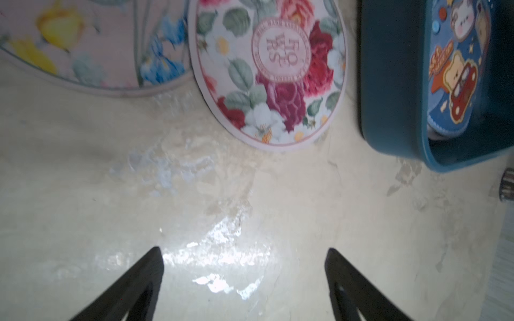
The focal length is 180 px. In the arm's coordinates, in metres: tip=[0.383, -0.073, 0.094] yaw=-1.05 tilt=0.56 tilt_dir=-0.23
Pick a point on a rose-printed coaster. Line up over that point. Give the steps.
Rose-printed coaster: pixel (268, 50)
Spot straight below the gripper: (219, 209)
Error right in the image ≈ 0.045 m
Error up in the image ≈ 0.138 m
Image right, in the arm's axes = (cos(yaw), sin(yaw)) = (cos(-1.05), sin(-1.05)) = (0.498, -0.867)
Image up, in the arm's axes = (-sin(yaw), cos(yaw)) = (0.867, 0.498)
Move = error right × image right + error up × image up = 0.045 × (0.498, -0.867) + 0.138 × (0.867, 0.498) = (0.142, 0.030) m
New position = tip + move = (0.383, -0.073) + (0.142, 0.030) = (0.525, -0.043) m
Distance to move = √(0.142² + 0.030²) = 0.145 m
Lined up to begin with (within 0.02 m)? 0.145 ≥ 0.02, so no
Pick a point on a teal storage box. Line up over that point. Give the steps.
Teal storage box: pixel (418, 86)
Spot straight below the gripper: (219, 209)
Error right in the image ≈ 0.150 m
Error up in the image ≈ 0.101 m
Image right, in the arm's axes = (cos(yaw), sin(yaw)) = (cos(-1.05), sin(-1.05)) = (0.498, -0.867)
Image up, in the arm's axes = (-sin(yaw), cos(yaw)) = (0.867, 0.498)
Move = error right × image right + error up × image up = 0.150 × (0.498, -0.867) + 0.101 × (0.867, 0.498) = (0.162, -0.080) m
New position = tip + move = (0.383, -0.073) + (0.162, -0.080) = (0.545, -0.153) m
Distance to move = √(0.162² + (-0.080)²) = 0.181 m
Lined up to begin with (within 0.02 m)? 0.181 ≥ 0.02, so no
